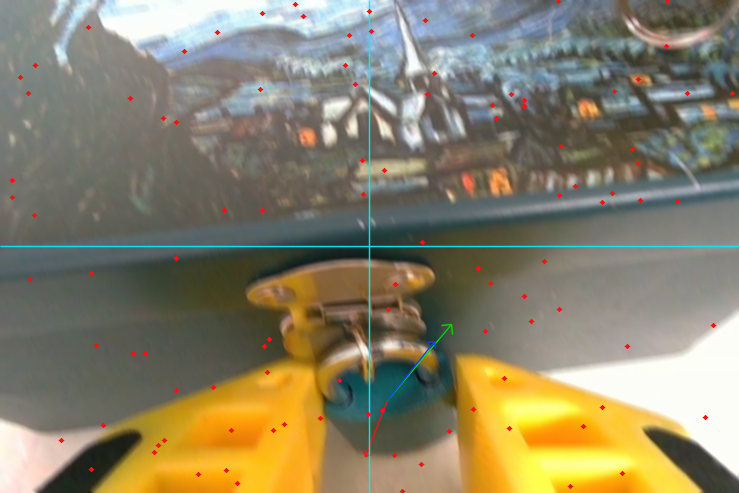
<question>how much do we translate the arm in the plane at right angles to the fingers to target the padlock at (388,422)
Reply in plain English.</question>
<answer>Move 0 mm to the left and 4 mm down to align with the padlock at (388,422).</answer>
